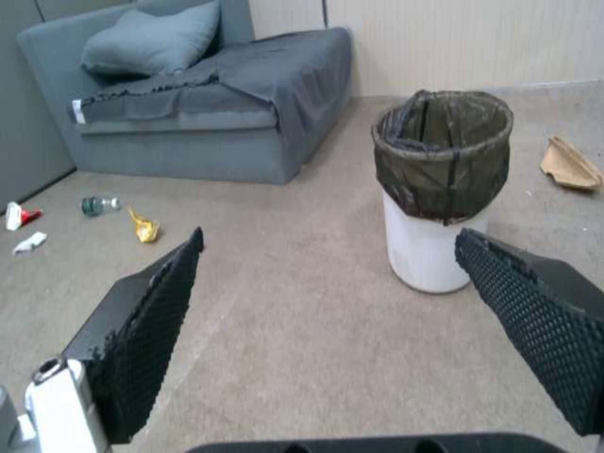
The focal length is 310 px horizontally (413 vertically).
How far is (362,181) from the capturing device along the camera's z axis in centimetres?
105.3

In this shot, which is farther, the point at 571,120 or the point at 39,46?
the point at 39,46

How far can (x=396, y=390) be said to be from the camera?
1.655ft

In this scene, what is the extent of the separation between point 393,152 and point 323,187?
20.56 inches

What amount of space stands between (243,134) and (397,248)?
0.685 m

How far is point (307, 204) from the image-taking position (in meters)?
1.010

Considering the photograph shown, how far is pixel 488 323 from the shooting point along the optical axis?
1.839 ft

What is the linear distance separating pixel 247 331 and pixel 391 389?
30.1cm

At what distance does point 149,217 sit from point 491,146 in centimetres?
111.1

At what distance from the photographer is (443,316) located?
59.0cm

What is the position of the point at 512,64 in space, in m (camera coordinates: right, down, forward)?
(0.940, -0.566, 1.360)

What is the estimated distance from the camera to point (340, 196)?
101.1 cm

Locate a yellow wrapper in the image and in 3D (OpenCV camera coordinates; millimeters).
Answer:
(145, 227), at (-532, -17, 1057)

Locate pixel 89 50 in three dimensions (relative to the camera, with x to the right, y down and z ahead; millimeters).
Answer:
(-1077, -707, 1565)

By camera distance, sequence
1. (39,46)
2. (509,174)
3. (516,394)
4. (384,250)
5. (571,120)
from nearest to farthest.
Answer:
(516,394)
(384,250)
(509,174)
(571,120)
(39,46)

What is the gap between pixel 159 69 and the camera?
145.1 centimetres

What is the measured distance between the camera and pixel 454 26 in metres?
1.383

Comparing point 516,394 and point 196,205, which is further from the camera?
point 196,205
